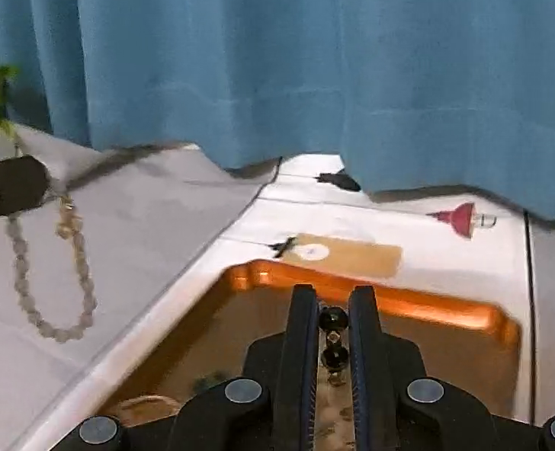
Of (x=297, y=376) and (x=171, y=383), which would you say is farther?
(x=171, y=383)

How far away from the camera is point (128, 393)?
308mm

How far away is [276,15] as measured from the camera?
0.53 metres

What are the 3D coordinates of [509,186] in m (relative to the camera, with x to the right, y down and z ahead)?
(0.239, -0.037, 0.443)

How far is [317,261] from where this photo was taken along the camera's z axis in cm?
44.8

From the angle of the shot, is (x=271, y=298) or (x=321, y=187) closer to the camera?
(x=271, y=298)

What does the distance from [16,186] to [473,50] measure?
1.383 feet

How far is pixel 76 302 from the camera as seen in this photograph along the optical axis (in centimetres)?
42.4

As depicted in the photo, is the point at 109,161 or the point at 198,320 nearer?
the point at 198,320

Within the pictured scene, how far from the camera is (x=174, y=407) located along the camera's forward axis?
305 mm

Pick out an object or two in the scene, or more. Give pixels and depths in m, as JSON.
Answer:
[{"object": "brown paper tag", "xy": [344, 251], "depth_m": 0.461}, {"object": "small red ornament", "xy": [462, 220], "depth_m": 0.481}]

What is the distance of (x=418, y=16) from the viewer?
41.1 cm

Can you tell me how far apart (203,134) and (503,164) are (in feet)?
1.30

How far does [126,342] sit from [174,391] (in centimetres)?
7.6

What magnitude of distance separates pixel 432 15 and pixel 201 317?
354mm

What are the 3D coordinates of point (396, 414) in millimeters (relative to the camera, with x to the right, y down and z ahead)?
(21, 35, 78)

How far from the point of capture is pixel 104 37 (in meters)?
0.60

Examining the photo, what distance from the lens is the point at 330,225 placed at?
0.51m
